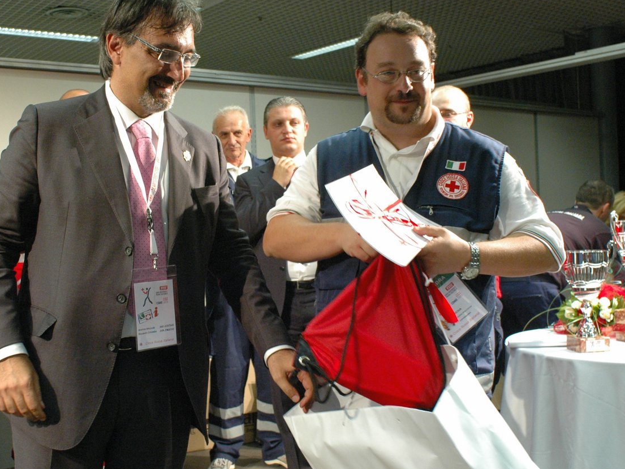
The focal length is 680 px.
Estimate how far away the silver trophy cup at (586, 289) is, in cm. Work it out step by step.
Edges: (585, 249), (585, 338)
Physical size ≈ 35.3 cm
Apparent size = 338 - 249 = 89 px
Distance = focal length · physical size / apparent size = 680 · 35.3 / 89 = 269.7 cm
